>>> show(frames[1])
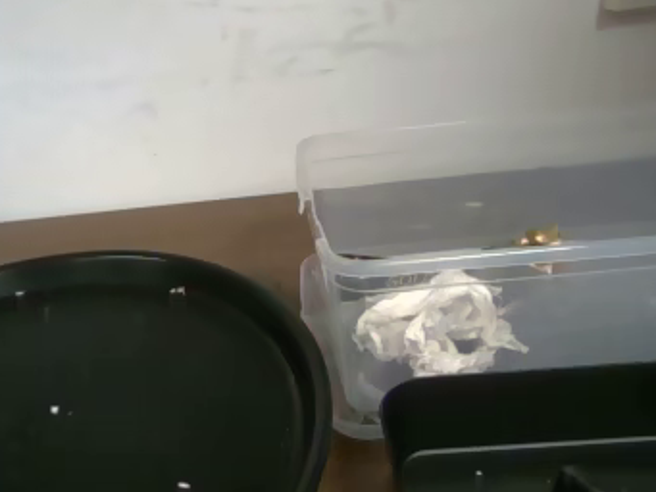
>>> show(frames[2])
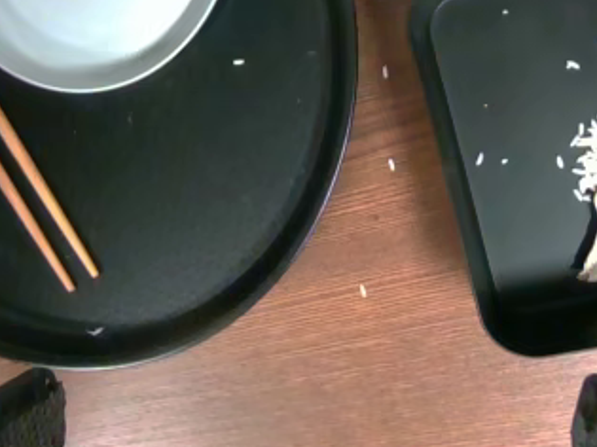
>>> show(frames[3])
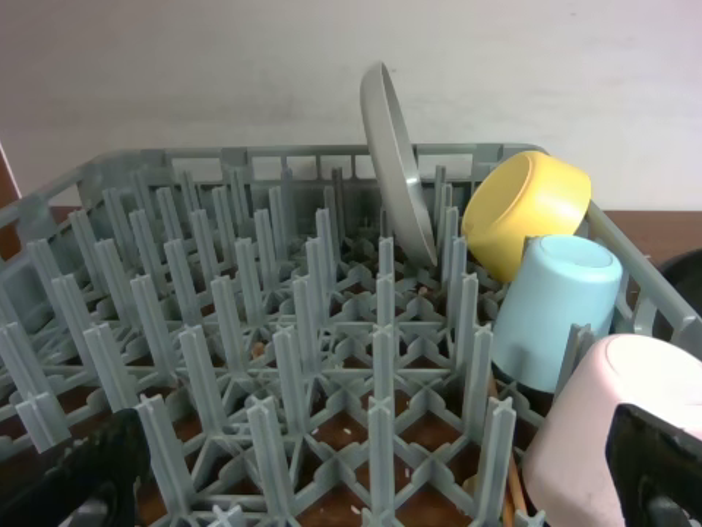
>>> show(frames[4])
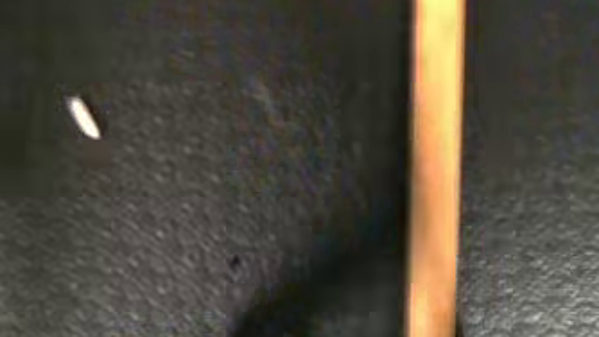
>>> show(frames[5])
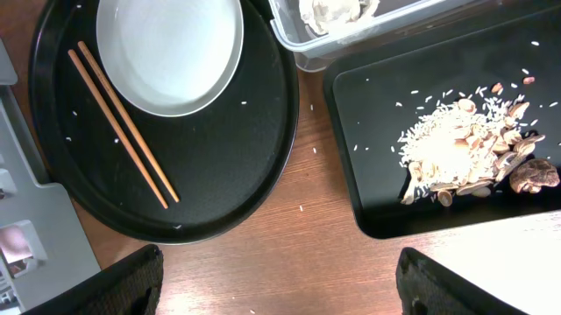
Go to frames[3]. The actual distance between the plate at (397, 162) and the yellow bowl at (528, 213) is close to 4.4 inches.
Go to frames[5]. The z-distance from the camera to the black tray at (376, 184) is 12.5 inches.
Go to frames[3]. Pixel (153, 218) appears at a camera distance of 21.6 inches.
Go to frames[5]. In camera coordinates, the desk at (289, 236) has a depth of 13.9 inches.
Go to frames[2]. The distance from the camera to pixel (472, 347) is 13.3 inches.
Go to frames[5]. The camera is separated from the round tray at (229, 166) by 13.9 inches.
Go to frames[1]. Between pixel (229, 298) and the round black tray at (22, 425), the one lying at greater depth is pixel (229, 298).
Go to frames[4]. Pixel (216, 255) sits 3.9 inches from the camera.
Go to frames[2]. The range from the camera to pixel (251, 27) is 12.7 inches.
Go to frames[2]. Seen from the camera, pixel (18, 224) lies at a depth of 15.3 inches.
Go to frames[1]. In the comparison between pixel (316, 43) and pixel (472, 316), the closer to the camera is pixel (472, 316).
